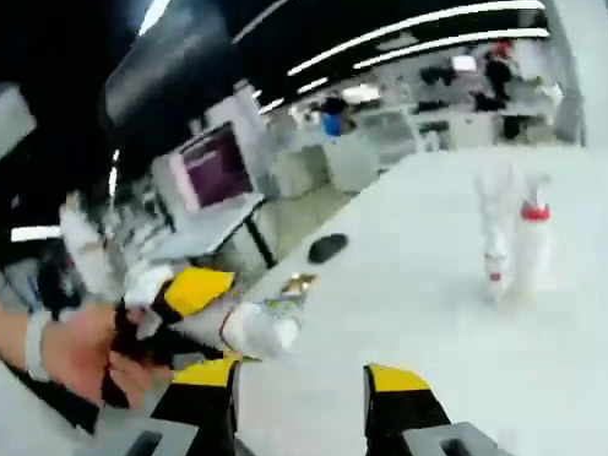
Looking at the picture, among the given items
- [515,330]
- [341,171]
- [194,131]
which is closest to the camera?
[515,330]

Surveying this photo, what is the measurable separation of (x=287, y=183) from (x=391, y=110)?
2.208 meters

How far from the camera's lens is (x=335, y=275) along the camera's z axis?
499mm

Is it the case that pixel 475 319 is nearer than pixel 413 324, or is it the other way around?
pixel 475 319

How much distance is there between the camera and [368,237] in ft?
1.908

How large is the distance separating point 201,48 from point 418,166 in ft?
2.746

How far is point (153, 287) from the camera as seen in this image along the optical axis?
22.7cm

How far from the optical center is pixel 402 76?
3.606 m

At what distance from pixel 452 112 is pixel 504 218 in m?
2.649

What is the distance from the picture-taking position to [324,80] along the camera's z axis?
4127 millimetres

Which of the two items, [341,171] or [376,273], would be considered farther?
[341,171]

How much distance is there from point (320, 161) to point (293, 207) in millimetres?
827

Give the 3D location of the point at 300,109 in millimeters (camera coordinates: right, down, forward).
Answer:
(-47, -2181, 4433)

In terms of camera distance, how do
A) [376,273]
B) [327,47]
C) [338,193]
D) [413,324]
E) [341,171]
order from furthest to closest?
[327,47] > [338,193] > [341,171] > [376,273] > [413,324]

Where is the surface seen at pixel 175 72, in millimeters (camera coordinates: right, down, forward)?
(-337, -423, 544)

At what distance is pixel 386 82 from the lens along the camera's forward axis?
378.5cm

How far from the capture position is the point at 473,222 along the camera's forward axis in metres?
0.456

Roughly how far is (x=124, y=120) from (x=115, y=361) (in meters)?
0.848

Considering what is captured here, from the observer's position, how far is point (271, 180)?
409.1cm

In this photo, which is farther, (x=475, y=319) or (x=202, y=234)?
(x=202, y=234)

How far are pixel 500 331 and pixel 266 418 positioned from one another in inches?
12.38

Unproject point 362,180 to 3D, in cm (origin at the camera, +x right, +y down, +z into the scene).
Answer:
(63.8, -52.1, 277.4)

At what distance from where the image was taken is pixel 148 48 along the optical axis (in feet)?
1.721
